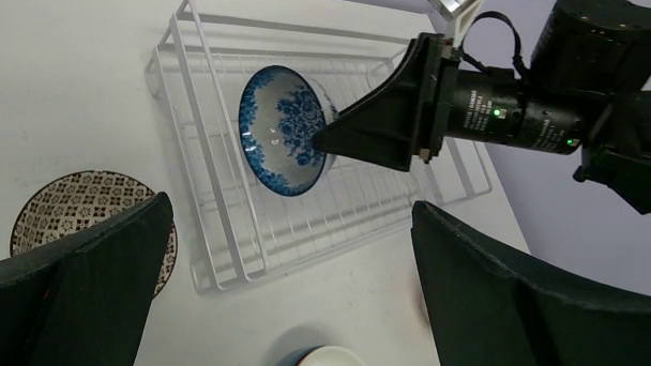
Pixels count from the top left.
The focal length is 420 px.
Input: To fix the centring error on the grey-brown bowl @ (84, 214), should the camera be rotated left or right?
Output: Left.
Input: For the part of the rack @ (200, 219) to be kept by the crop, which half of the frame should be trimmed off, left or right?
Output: Right.
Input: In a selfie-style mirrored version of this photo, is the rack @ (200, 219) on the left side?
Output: No.
